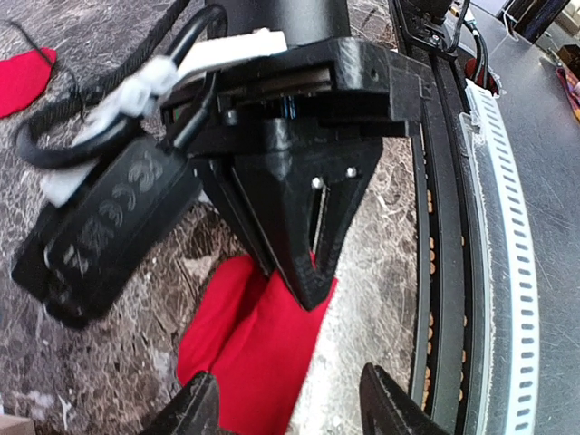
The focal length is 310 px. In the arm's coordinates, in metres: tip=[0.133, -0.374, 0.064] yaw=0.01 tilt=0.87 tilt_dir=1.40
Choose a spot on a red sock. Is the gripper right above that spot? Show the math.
Red sock: pixel (260, 362)
Where the gripper would land: (271, 374)
Offset right in the picture ~ -0.005 m
Offset up in the picture ~ 0.006 m
Picture right, in the arm's axes = (cos(yaw), sin(yaw)) = (cos(0.01), sin(0.01)) = (1.000, 0.010)
Picture up, in the arm's axes = (-sin(yaw), cos(yaw)) = (-0.010, 1.000)
Move = offset right * picture right + offset up * picture up = -0.005 * (1.000, 0.010) + 0.006 * (-0.010, 1.000) = (-0.005, 0.006) m
Goal = tip + move = (0.133, -0.374) + (-0.005, 0.006) = (0.128, -0.368) m
Distance to move = sqrt((-0.005)**2 + 0.006**2) = 0.008 m
Lined up (within 0.02 m)? 0.008 < 0.02, so yes
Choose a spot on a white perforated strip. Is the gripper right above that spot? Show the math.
White perforated strip: pixel (524, 378)
Where the gripper would land: (271, 374)
Offset right in the picture ~ 0.186 m
Offset up in the picture ~ -0.031 m
Picture right, in the arm's axes = (cos(yaw), sin(yaw)) = (cos(0.01), sin(0.01)) = (1.000, 0.010)
Picture up, in the arm's axes = (-sin(yaw), cos(yaw)) = (-0.010, 1.000)
Move = offset right * picture right + offset up * picture up = 0.186 * (1.000, 0.010) + (-0.031) * (-0.010, 1.000) = (0.186, -0.029) m
Goal = tip + move = (0.133, -0.374) + (0.186, -0.029) = (0.319, -0.403) m
Distance to move = sqrt(0.186**2 + (-0.029)**2) = 0.188 m
Lined up (within 0.02 m)? 0.188 >= 0.02, so no
